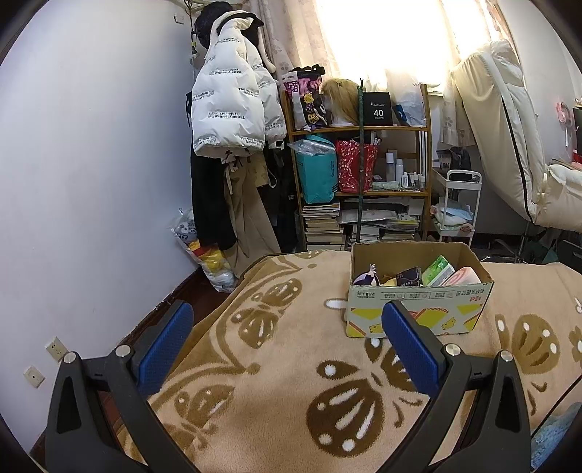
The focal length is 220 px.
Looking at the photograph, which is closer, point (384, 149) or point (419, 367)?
point (419, 367)

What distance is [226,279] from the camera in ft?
3.912

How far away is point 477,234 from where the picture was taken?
3.729 ft

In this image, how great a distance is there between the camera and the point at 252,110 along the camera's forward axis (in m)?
0.738

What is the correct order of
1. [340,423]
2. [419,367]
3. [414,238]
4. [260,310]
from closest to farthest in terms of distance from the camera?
[419,367]
[340,423]
[260,310]
[414,238]

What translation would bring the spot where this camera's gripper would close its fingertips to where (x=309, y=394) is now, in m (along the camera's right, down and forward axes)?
(0.031, 0.190, 0.132)

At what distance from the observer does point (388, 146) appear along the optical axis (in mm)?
1132

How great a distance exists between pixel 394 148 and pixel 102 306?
5.617ft

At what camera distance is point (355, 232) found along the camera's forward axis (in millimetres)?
1161

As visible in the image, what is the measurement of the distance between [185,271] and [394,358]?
118.9cm

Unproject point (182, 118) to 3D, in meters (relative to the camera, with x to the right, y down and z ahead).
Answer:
(-0.603, -0.674, 1.046)

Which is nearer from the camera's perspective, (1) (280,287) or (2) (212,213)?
(1) (280,287)

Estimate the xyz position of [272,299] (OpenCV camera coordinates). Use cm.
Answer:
(-3.3, 13.8, 47.7)

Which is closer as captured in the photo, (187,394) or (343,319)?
(187,394)

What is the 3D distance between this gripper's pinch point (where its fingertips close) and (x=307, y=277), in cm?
40.2

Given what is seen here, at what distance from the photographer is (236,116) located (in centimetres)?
71.3

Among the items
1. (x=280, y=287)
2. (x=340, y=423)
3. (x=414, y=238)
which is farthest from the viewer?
(x=414, y=238)

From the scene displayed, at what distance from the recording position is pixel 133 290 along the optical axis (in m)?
0.874

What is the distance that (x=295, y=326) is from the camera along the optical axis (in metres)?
0.388

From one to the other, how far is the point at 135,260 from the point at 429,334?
1136 mm

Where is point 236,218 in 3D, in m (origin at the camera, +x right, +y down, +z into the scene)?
(-0.257, -0.091, 1.112)

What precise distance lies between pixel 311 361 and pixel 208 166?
2.948 ft

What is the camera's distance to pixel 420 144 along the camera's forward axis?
3.360 ft

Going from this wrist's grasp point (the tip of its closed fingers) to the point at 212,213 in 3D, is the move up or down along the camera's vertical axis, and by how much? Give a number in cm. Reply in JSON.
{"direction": "up", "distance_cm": 14.3}

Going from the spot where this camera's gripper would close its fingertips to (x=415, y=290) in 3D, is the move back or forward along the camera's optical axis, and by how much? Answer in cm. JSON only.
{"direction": "forward", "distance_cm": 13.9}

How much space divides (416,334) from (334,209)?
106.0 centimetres

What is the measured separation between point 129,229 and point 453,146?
66.70 inches
